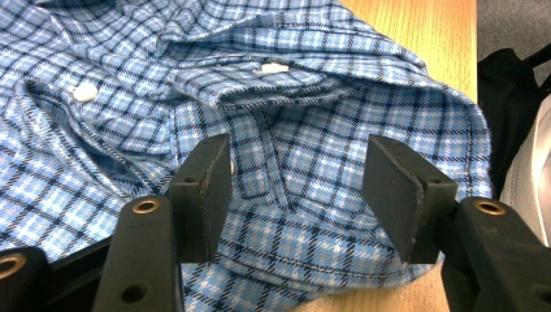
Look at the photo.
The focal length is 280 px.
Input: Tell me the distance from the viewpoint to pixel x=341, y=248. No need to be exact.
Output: 10 cm
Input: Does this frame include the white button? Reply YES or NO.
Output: YES
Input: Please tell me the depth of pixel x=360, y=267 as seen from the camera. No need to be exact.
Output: 9 cm
